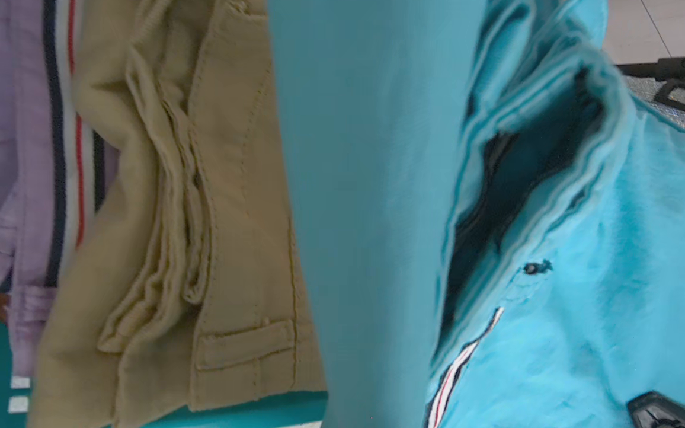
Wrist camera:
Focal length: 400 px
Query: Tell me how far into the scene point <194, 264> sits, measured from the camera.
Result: From the lens, point <194, 264> is about 177 millimeters away.
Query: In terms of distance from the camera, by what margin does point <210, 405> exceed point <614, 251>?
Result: The depth gap between point <614, 251> and the farther point <210, 405> is 33 millimeters.
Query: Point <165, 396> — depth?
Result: Measured from the camera, point <165, 396> is 183 millimeters away.
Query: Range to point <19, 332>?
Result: The z-distance from the camera to point <19, 332> is 165 millimeters.
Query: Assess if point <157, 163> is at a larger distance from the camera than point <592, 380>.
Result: No
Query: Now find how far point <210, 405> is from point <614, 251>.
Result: The distance from point <614, 251> to point <210, 405> is 194 millimeters.
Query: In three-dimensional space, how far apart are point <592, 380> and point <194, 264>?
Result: Straight-line distance, point <592, 380> to point <194, 264>: 208 millimeters.
